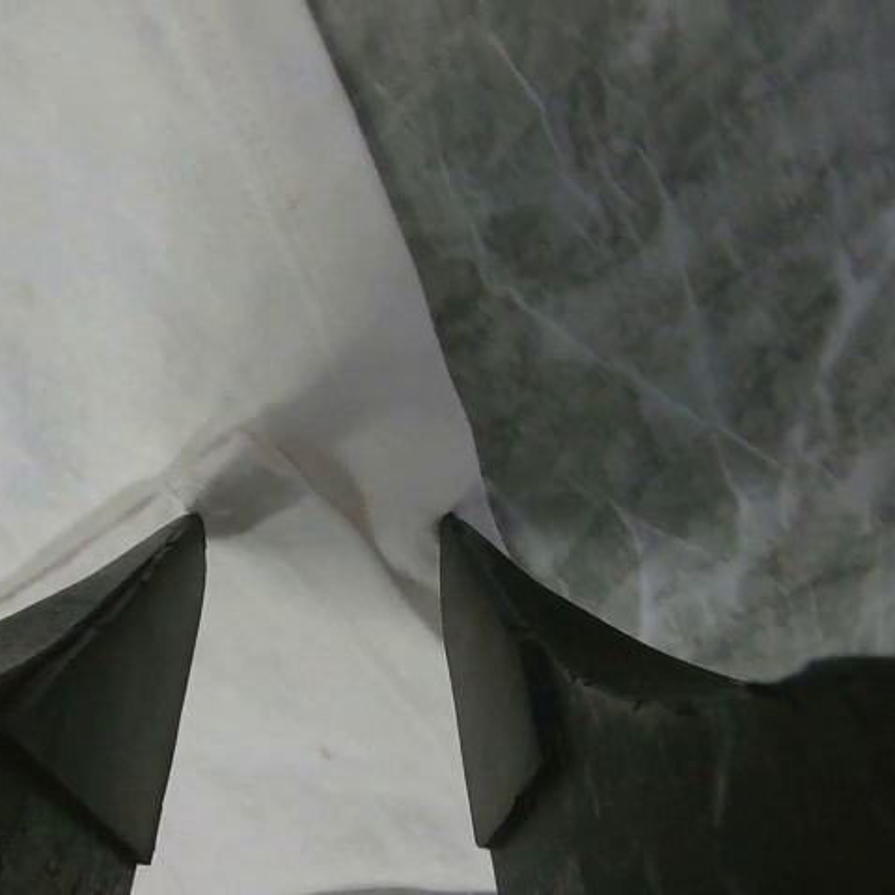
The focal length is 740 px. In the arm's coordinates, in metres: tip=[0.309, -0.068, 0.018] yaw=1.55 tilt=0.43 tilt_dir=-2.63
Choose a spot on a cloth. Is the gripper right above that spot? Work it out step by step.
Cloth: pixel (79, 289)
Spot straight below the gripper: (326, 517)
Offset right in the picture ≈ -0.048 m
Offset up in the picture ≈ 0.047 m
Picture right, in the arm's axes = (cos(yaw), sin(yaw)) = (cos(1.55), sin(1.55)) = (0.021, 1.000)
Picture up, in the arm's axes = (-sin(yaw), cos(yaw)) = (-1.000, 0.021)
Move = offset right · picture right + offset up · picture up = -0.048 · (0.021, 1.000) + 0.047 · (-1.000, 0.021) = (-0.048, -0.047) m
New position = tip + move = (0.309, -0.068) + (-0.048, -0.047) = (0.261, -0.115) m
Length of the move = √((-0.048)² + (-0.047)²) = 0.067 m
Lined up (within 0.02 m)? 0.067 ≥ 0.02, so no
